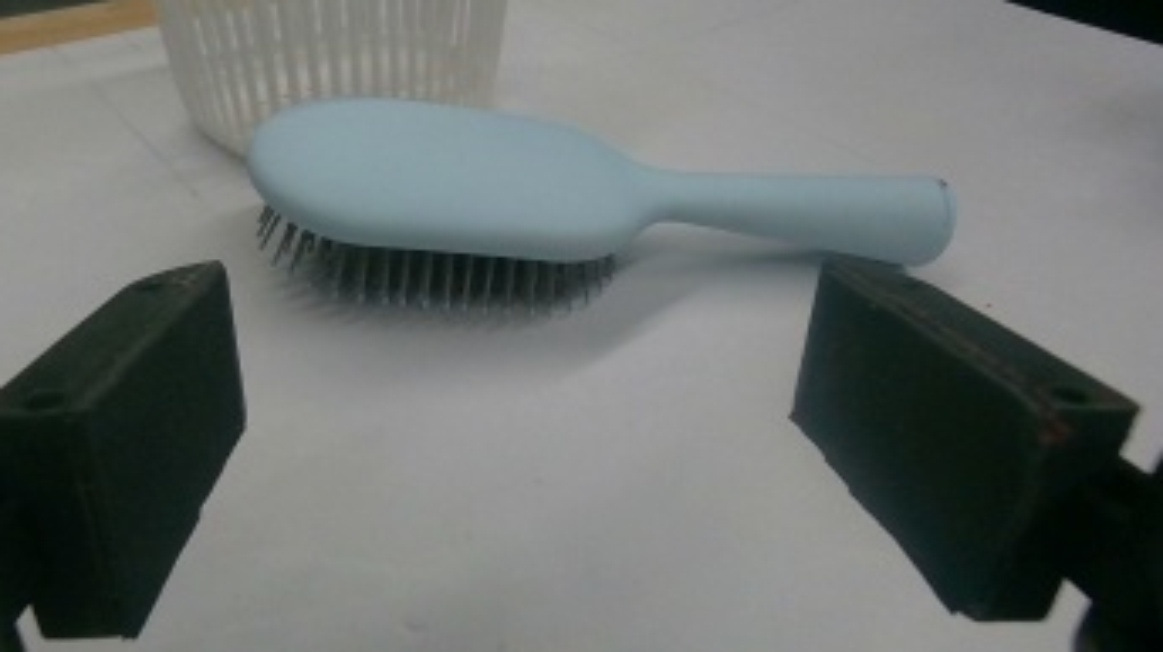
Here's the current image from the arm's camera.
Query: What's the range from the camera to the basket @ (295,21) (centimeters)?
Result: 23.9 cm
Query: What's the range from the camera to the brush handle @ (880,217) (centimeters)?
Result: 23.2 cm
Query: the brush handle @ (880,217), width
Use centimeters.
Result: 2.1 cm
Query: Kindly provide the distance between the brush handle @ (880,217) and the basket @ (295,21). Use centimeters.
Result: 19.9 cm
